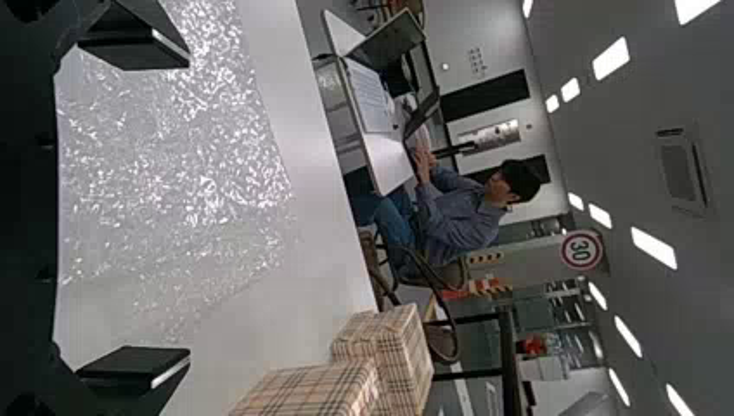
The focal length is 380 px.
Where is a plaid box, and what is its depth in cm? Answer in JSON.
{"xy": [334, 389], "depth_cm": 28.6}
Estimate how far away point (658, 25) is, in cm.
335.4
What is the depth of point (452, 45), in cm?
967.7
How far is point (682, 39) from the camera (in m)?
3.041
